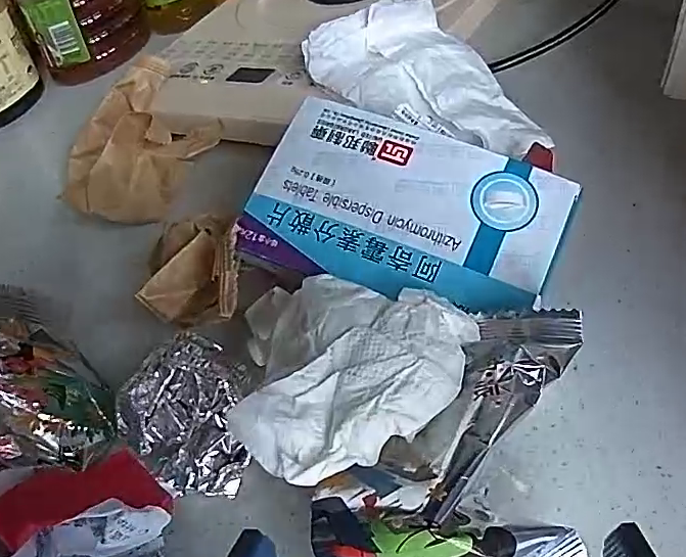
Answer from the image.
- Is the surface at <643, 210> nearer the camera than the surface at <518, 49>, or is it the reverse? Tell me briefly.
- Closer: the surface at <643, 210>
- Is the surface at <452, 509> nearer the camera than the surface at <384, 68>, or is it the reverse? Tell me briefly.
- the surface at <452, 509>
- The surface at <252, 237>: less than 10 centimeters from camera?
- nope
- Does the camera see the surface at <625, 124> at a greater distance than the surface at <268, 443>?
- yep
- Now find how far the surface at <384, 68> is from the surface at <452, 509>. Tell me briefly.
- Roughly 20 centimeters.
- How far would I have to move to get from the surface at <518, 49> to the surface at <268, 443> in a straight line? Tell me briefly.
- ~27 centimeters
